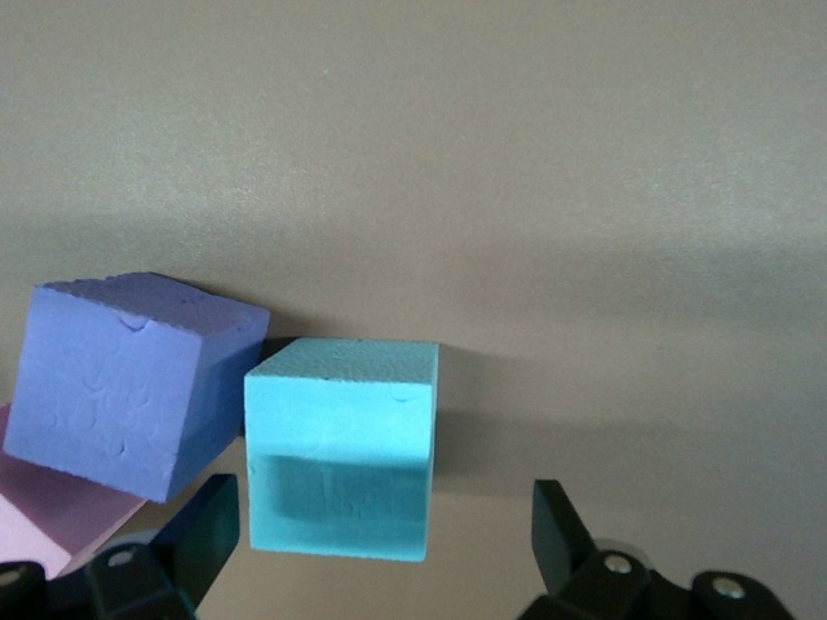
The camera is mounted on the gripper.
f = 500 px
If I tell you to grab whichever is farther left in the image, which do you take, the pink block at [58, 516] or the blue block at [340, 412]?
the pink block
Suppose the blue block at [340, 412] leans over sideways onto the pink block at [58, 516]. Which side of the blue block at [340, 412] should be propped, left or right, camera's view?
left
After mirroring the image left-to-right, which would appear higher, the blue block at [340, 412] or the pink block at [58, 516]?
the blue block
